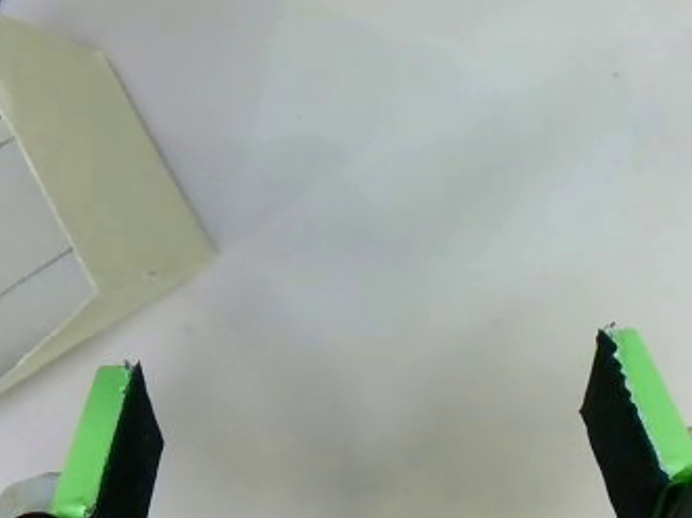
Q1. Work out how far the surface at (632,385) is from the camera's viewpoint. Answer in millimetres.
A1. roughly 119 millimetres

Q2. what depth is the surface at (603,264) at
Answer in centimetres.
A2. roughly 23.2 centimetres

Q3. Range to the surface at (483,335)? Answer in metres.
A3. roughly 0.237 metres

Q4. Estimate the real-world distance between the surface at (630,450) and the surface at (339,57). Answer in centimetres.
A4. roughly 16.3 centimetres

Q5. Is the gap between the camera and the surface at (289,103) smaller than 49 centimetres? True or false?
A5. true

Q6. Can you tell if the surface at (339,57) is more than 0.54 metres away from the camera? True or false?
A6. false

